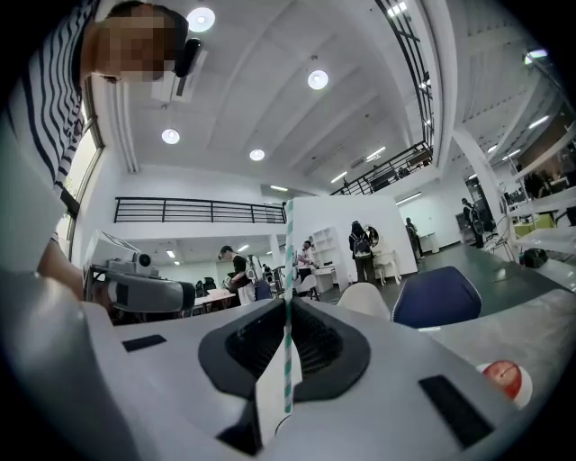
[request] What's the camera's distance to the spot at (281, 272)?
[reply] Approx. 402 cm
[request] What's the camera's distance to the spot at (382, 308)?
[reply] Approx. 64 cm
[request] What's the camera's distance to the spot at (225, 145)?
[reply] Approx. 438 cm
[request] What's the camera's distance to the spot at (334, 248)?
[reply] Approx. 396 cm
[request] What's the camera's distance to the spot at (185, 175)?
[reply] Approx. 388 cm
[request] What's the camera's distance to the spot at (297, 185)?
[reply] Approx. 645 cm
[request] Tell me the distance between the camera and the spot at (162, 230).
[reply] Approx. 304 cm
